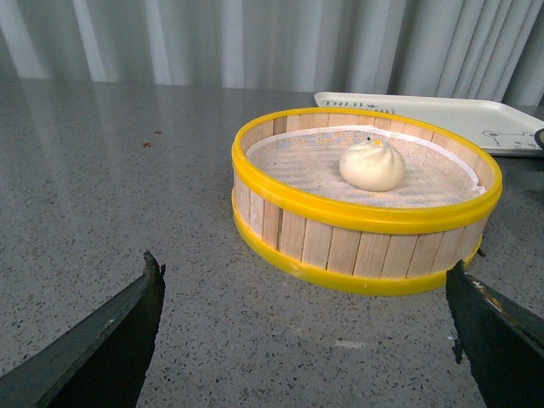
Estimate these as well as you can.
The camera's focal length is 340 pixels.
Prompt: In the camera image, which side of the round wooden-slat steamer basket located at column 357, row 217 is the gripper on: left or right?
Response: left

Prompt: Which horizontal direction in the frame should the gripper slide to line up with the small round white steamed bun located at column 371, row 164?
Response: right

